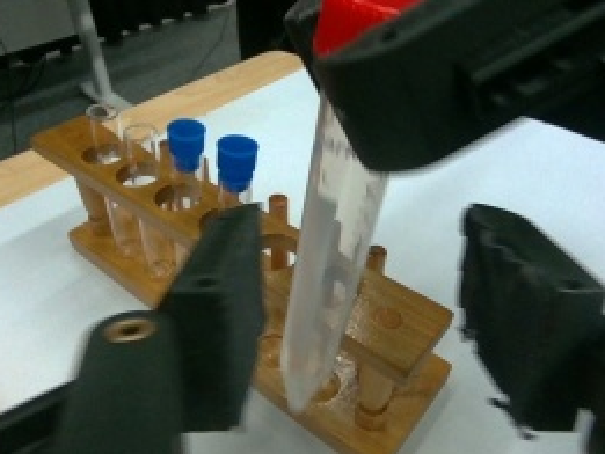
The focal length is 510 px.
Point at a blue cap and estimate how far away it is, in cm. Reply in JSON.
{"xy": [237, 147], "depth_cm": 19.9}
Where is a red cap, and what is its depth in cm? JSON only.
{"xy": [362, 1], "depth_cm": 7.7}
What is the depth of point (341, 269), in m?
0.11
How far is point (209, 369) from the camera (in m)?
0.08
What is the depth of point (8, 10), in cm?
146.3
